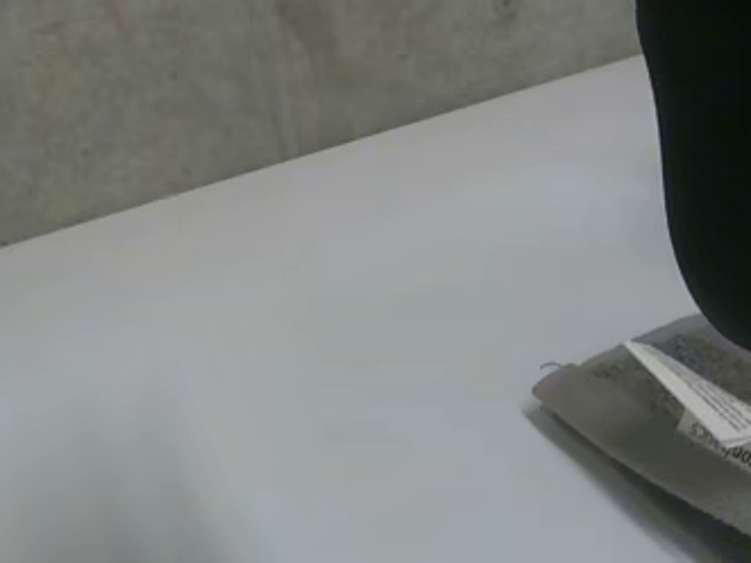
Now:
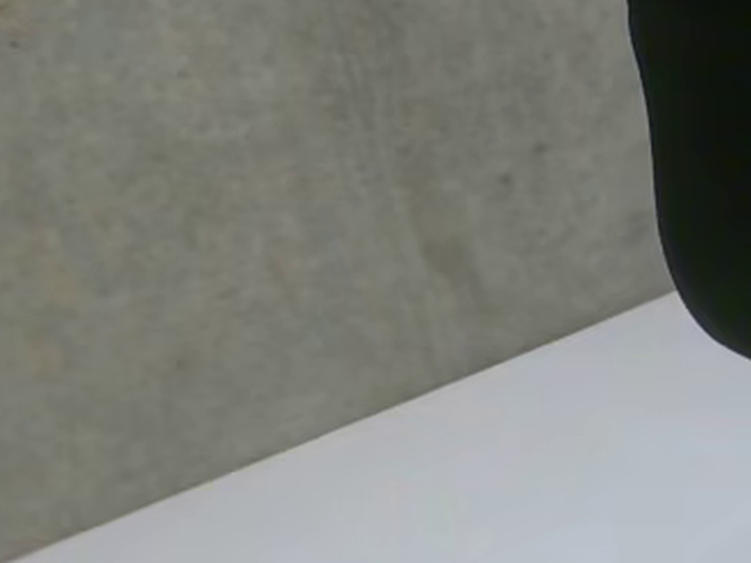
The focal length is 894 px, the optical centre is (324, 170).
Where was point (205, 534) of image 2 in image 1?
[12, 283]
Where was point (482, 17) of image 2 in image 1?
out of view
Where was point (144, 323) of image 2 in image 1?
out of view
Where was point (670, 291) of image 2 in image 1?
[529, 86]
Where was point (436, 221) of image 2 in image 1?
out of view
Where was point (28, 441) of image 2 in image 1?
out of view
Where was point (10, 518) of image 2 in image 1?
out of view
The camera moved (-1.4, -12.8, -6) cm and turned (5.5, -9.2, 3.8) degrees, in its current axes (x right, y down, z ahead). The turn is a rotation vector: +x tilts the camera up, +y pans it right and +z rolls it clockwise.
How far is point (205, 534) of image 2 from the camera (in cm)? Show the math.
Match in image 1: (12, 283)
Lens distortion: small
With the camera's turn undone = (12, 283) rotated by (-5.5, 9.2, -3.8) degrees = (172, 381)
Shift in y = 381 - 534 = -153 px
Pixels from centre = 381 - 170 = 211 px
Depth = (focal length × move down - pixels from centre × move ahead) / shift = (894 × (-12.8) - 211 × (-6)) / (-153) = (-11443.2 - (-1266)) / (-153) = -10177.2 / (-153) = 66.5 cm
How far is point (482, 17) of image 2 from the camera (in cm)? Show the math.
Match in image 1: out of view, so can't triangulate
Depth by eye ≈ 74.2 cm
